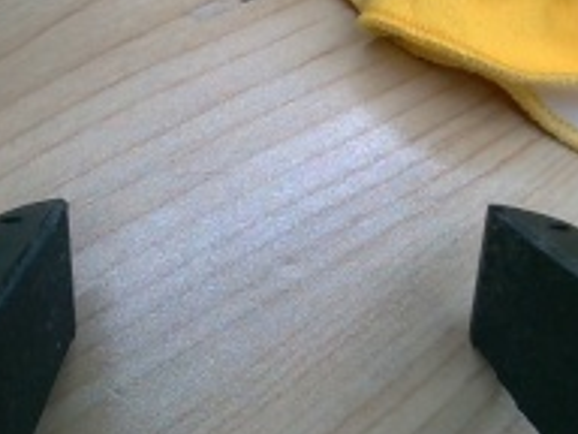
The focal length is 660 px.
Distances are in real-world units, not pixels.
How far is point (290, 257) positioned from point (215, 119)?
32 millimetres

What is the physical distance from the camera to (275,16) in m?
0.141

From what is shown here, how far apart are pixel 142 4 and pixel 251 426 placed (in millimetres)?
91

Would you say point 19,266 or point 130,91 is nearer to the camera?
point 19,266

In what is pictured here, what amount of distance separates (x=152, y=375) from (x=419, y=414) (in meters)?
0.042

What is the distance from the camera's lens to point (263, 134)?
4.92 inches

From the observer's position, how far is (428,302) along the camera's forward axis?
0.369 ft

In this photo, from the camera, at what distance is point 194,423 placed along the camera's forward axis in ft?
0.322

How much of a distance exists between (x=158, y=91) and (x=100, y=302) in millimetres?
45

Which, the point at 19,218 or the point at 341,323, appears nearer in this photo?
the point at 19,218

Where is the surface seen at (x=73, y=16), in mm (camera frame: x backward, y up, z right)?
(-135, 43, -46)

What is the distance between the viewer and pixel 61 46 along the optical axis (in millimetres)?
131

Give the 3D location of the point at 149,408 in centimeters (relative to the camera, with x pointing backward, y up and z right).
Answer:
(-9.8, -2.9, -2.2)

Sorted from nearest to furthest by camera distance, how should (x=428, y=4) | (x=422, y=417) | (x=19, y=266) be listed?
(x=19, y=266)
(x=422, y=417)
(x=428, y=4)

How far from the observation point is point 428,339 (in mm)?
109

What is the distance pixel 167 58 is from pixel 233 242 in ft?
0.144

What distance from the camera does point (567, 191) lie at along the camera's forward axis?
127mm

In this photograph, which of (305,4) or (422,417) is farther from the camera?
(305,4)

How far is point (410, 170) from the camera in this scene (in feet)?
0.410

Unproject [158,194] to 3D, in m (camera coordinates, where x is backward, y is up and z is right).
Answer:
(-0.116, 0.004, -0.024)

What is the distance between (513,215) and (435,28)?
0.047 m

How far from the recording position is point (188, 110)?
126 mm

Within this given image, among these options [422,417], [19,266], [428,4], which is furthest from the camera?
[428,4]
